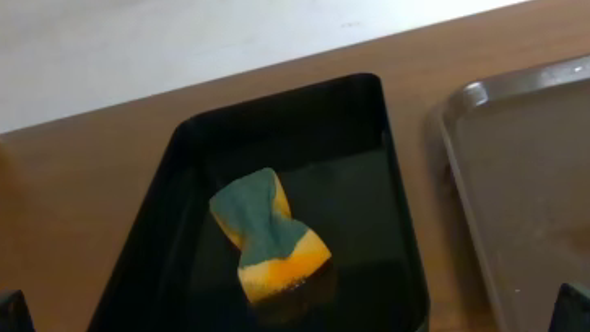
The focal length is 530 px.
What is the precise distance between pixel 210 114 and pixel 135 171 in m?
0.114

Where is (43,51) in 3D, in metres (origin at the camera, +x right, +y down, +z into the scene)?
(-0.328, -0.149, 0.675)

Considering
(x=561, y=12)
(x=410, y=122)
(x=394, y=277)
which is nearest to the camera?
(x=394, y=277)

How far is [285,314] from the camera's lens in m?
0.324

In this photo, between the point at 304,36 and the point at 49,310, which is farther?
the point at 304,36

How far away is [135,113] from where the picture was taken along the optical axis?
0.664 metres

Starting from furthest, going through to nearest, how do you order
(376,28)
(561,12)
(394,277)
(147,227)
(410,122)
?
1. (376,28)
2. (561,12)
3. (410,122)
4. (147,227)
5. (394,277)

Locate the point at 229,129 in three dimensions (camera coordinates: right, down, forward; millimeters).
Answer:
(-59, -34, 483)

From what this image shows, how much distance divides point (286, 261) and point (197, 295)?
0.071 meters

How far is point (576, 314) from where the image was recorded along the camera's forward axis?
89 mm

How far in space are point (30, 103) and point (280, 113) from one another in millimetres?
438

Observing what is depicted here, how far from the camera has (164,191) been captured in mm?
408

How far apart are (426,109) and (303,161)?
0.372 ft

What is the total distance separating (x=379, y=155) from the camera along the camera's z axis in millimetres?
420

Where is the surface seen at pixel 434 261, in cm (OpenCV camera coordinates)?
(8.3, 5.6, 31.8)

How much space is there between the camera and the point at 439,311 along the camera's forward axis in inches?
11.43

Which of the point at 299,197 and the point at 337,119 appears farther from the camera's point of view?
the point at 337,119

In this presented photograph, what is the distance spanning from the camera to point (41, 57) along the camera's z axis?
0.680 meters

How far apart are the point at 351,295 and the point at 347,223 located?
2.34 inches

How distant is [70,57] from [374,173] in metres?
0.470

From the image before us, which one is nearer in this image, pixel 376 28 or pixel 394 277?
pixel 394 277

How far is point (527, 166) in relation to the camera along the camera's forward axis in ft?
1.142

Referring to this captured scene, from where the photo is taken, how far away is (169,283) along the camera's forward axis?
372 millimetres
